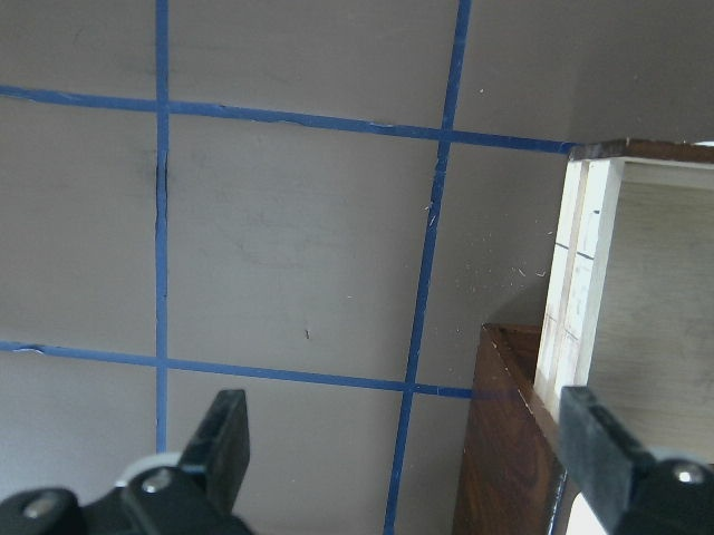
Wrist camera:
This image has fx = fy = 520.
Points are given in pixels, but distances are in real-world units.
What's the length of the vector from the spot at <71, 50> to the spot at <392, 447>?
45.3 cm
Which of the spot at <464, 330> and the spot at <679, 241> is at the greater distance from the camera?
the spot at <464, 330>
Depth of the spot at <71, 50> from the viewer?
42.4 cm
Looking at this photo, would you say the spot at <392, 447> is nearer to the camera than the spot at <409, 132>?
nope
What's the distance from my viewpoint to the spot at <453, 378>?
49.5 cm
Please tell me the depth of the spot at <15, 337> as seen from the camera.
49.1 cm
